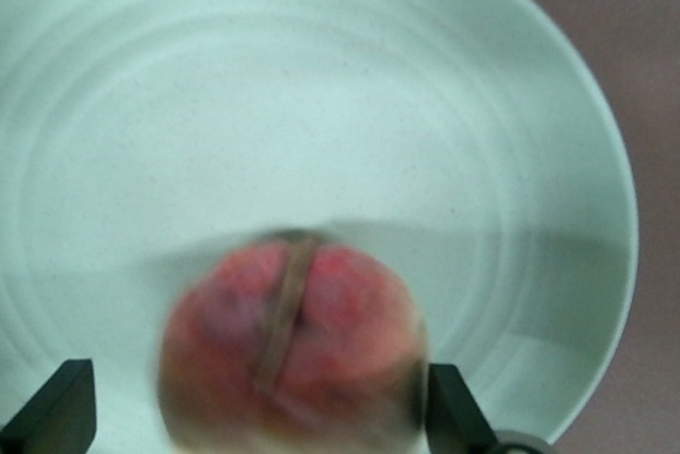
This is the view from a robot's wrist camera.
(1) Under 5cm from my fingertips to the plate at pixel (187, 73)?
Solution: nope
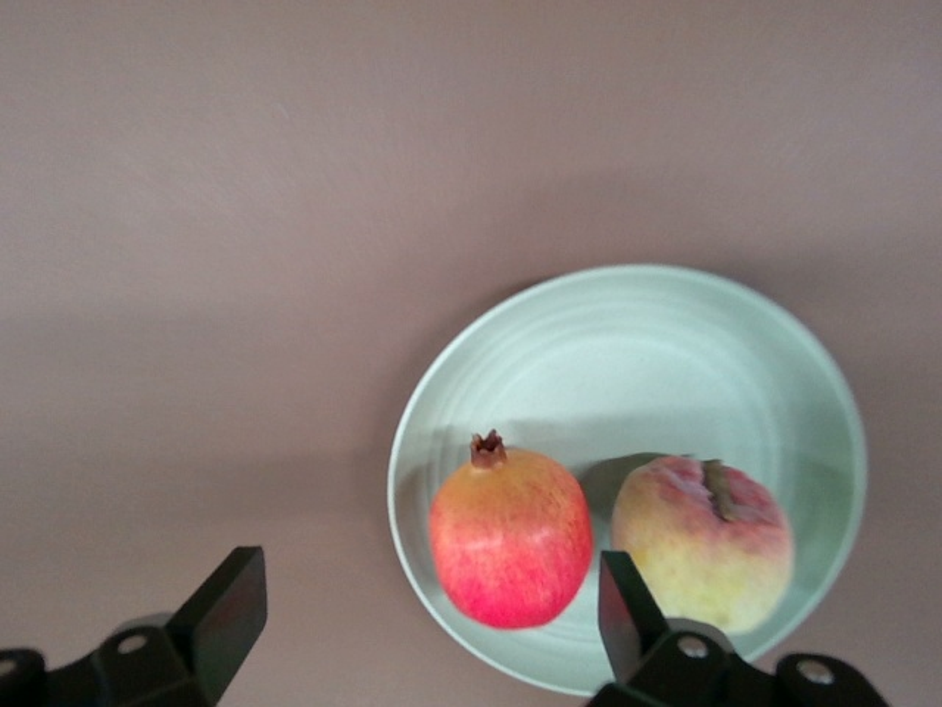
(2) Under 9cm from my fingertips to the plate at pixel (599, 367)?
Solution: nope
